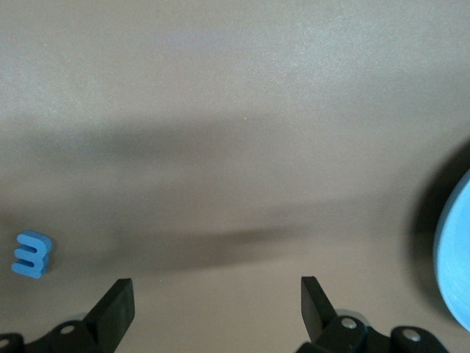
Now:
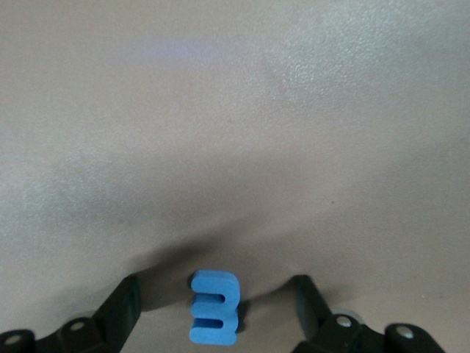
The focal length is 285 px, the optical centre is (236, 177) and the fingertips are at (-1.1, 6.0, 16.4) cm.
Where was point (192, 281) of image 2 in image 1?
[18, 236]
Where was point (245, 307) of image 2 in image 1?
[53, 258]
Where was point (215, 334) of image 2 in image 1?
[28, 269]
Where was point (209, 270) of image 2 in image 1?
[32, 231]
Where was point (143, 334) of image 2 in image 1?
out of view
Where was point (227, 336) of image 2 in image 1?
[35, 273]
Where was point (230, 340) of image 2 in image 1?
[37, 275]
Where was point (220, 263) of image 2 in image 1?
[40, 229]
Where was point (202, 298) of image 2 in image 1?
[23, 247]
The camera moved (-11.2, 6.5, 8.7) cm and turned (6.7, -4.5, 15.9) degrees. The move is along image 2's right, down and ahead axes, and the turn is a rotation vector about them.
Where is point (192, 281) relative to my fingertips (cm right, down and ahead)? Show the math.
Match in image 1: (18, 236)
Lens distortion: small
Corrected for the turn = (18, 236) rotated by (-6.7, 4.5, -15.9) degrees = (71, 322)
Parallax in x = 71 - 192 = -121 px
Pixels from centre = 71 - 236 = -165 px
Depth = (focal length × move right - pixels from centre × move ahead) / parallax = (285 × (-11.2) - (-165) × 8.7) / (-121) = (-3192 - (-1435.5)) / (-121) = -1756.5 / (-121) = 14.5 cm
Right of the camera = (x - centre x) × depth / focal length = (192 - 236) × 14.5 / 285 = -2.2 cm
Down from the camera = (y - centre y) × depth / focal length = (281 - 177) × 14.5 / 285 = 5.3 cm
From the fingertips = (right, down, depth) - fingertips = (-2.2, 5.3, 14.5) - (-1.1, 6.0, 16.4) = (-1.1, -0.7, -1.9) cm
Between the fingers? yes
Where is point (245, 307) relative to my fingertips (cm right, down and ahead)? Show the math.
Match in image 1: (53, 258)
Lens distortion: small
Corrected for the turn = (53, 258) rotated by (-6.7, 4.5, -15.9) degrees = (108, 336)
Parallax in x = 108 - 245 = -137 px
Pixels from centre = 108 - 236 = -128 px
Depth = (focal length × move right - pixels from centre × move ahead) / parallax = (285 × (-11.2) - (-128) × 8.7) / (-137) = (-3192 - (-1113.6)) / (-137) = -2078.4 / (-137) = 15.2 cm
Right of the camera = (x - centre x) × depth / focal length = (245 - 236) × 15.2 / 285 = 0.5 cm
Down from the camera = (y - centre y) × depth / focal length = (307 - 177) × 15.2 / 285 = 6.9 cm
From the fingertips = (right, down, depth) - fingertips = (0.5, 6.9, 15.2) - (-1.1, 6.0, 16.4) = (1.6, 0.9, -1.2) cm
Between the fingers? yes
